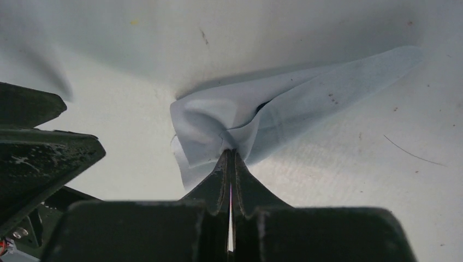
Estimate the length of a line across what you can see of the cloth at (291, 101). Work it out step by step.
True size ≈ 15.2 cm
Opposite edges: (172, 148), (420, 51)
Size in the image = √((420 - 172)² + (148 - 51)²) = 266 px
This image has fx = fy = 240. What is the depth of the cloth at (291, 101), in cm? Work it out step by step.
Distance from the camera = focal length · true size / size in the image = 240 · 15.2 / 266 = 13.7 cm
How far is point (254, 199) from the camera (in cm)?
7.8
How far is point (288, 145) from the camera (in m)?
0.146
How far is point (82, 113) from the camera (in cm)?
17.6
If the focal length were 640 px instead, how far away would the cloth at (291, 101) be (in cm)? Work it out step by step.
Distance from the camera = focal length · true size / size in the image = 640 · 15.2 / 266 = 36.6 cm
